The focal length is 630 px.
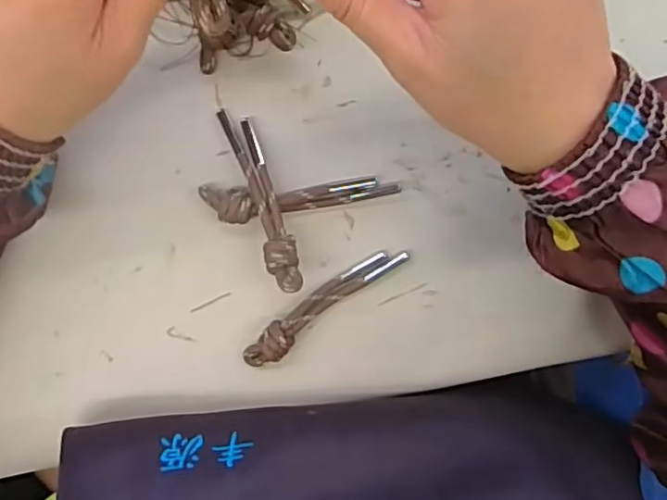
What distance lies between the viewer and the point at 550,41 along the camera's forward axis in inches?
7.31

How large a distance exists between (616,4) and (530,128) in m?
0.152

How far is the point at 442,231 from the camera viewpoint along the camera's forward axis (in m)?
0.310

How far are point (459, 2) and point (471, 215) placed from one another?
14.4 cm

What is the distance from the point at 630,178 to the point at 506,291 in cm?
11.6

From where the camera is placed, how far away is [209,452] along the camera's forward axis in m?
0.268

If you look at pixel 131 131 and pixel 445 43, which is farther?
pixel 131 131

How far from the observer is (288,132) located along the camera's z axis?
30.2 cm

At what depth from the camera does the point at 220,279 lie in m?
0.306

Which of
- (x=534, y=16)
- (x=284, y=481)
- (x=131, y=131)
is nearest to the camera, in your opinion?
(x=534, y=16)

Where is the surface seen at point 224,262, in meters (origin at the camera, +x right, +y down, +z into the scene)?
(-0.053, 0.006, 0.305)

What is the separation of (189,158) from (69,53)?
0.346ft

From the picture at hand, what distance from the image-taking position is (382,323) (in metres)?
0.308

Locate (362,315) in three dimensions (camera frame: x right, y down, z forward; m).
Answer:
(0.014, 0.032, 0.308)

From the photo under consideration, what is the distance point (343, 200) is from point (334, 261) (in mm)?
31

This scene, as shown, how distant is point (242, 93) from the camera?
0.298m

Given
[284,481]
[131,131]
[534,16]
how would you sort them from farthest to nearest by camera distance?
[131,131] → [284,481] → [534,16]

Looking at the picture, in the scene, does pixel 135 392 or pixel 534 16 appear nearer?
pixel 534 16

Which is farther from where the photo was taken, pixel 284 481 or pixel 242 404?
pixel 242 404

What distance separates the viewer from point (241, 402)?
11.95 inches

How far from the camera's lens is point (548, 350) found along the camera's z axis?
1.031ft

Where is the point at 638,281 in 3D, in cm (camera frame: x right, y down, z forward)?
(10.6, 1.1, 21.7)

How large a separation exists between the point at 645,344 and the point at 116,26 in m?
0.243
